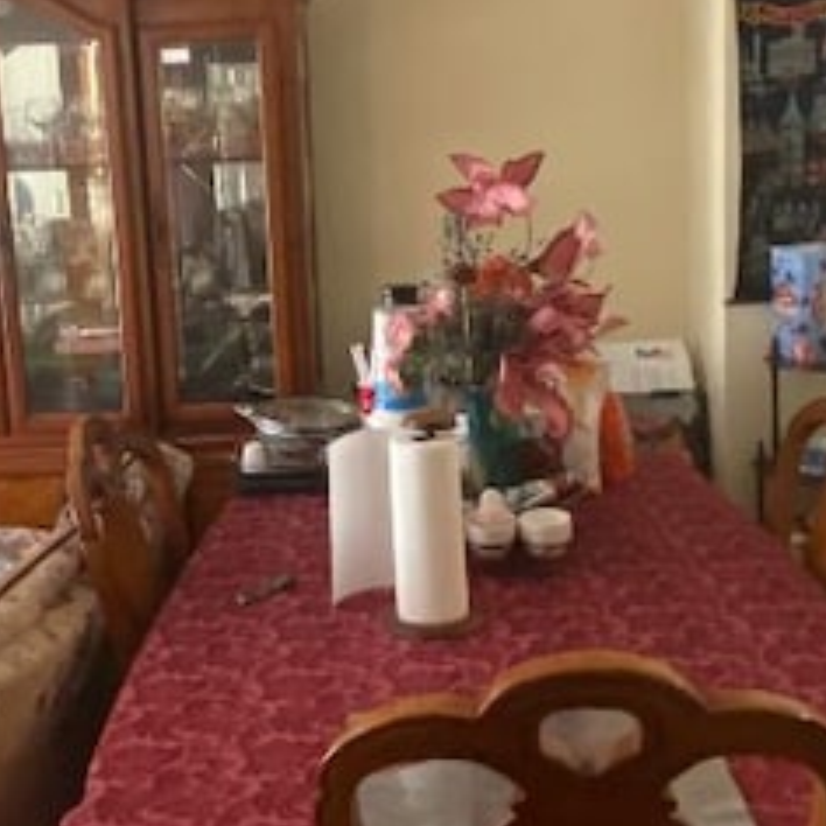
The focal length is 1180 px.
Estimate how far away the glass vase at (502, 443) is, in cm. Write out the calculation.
Endpoints: (480, 391), (480, 493)
Actual size ≈ 16.8 cm
Size in pixels = 493 − 391 = 102 px
Depth = focal length × actual size ÷ size in pixels = 1180 × 16.8 ÷ 102 = 194.4 cm
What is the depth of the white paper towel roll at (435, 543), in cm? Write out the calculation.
Endpoints: (427, 434), (432, 633)
Actual size ≈ 25.7 cm
Size in pixels = √((432 − 427)² + (633 − 434)²) = 199 px
Depth = focal length × actual size ÷ size in pixels = 1180 × 25.7 ÷ 199 = 152.4 cm
